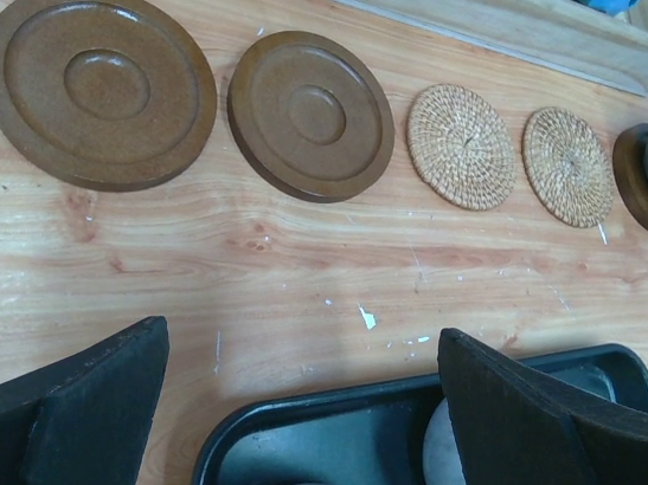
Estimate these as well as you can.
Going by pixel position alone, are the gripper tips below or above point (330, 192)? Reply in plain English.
In the image, the gripper tips are below point (330, 192).

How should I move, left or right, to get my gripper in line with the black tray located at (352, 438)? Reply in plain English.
Right, that's it.

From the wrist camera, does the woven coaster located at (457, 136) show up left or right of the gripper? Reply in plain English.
Hmm, right.

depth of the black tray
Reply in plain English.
Somewhere near 256 millimetres.

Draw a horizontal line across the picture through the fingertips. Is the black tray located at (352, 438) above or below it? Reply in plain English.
In the picture, the black tray located at (352, 438) is below the fingertips.

